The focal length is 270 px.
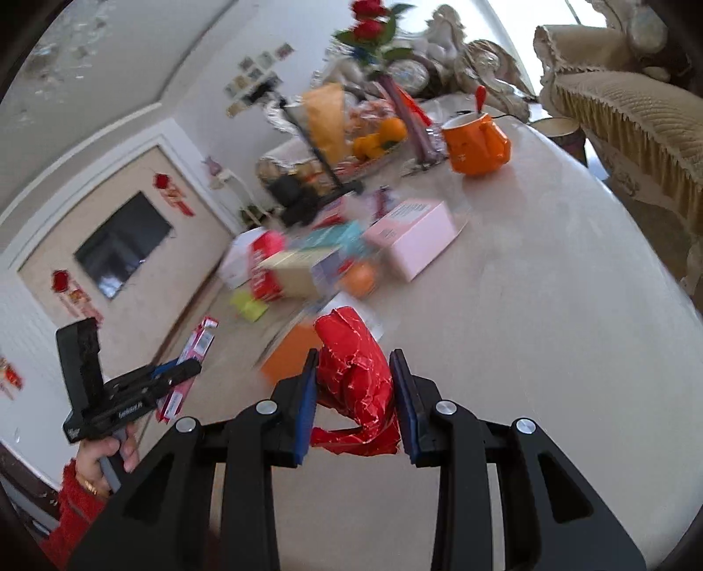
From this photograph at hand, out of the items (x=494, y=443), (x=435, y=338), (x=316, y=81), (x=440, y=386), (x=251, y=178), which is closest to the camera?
(x=494, y=443)

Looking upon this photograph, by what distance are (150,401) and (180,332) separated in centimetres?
288.5

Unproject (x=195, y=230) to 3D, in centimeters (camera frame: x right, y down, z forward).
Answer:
(-205.1, -73.3, 293.4)

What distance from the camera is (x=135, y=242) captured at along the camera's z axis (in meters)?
2.229

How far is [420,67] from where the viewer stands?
123.4cm

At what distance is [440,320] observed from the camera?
210 millimetres

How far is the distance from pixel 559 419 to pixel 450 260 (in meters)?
0.180

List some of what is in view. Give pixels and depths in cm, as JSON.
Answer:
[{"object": "crumpled red wrapper", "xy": [356, 378], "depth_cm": 9.5}]

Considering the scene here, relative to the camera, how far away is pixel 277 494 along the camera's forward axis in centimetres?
16.2

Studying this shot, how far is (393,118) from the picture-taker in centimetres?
54.0

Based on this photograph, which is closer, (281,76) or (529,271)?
(529,271)

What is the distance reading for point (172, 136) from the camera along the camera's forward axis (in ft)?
8.347

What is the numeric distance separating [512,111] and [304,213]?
1.074m

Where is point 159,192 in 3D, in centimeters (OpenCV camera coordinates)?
(-244.1, -117.8, 251.1)

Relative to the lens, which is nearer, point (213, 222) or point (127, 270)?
point (127, 270)

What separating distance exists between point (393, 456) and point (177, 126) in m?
4.166

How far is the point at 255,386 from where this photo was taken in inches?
11.00

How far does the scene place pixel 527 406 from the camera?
124 millimetres
